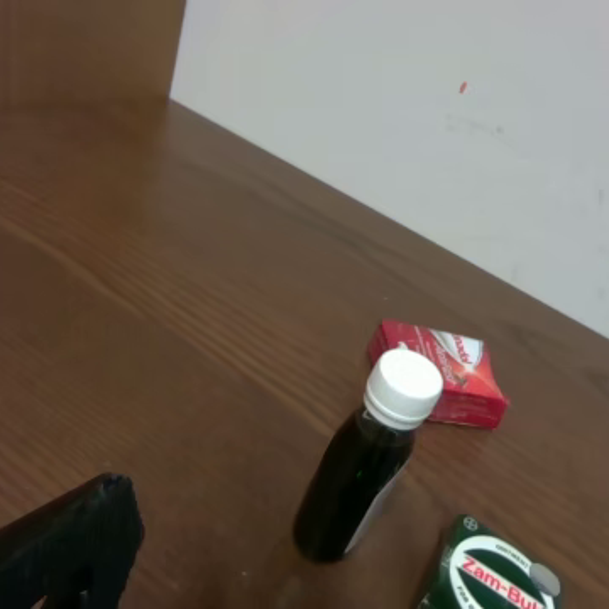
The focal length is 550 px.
The side of the image the dark bottle must move toward to reach the red box at (x=474, y=403) is the right.
Pushing the white cap at (x=403, y=391) to the red box at (x=474, y=403) moves it, in depth from the camera, farther
Which way the dark bottle moves to reach the green Zam-Buk box at (x=486, y=577), left or right in the image: right.
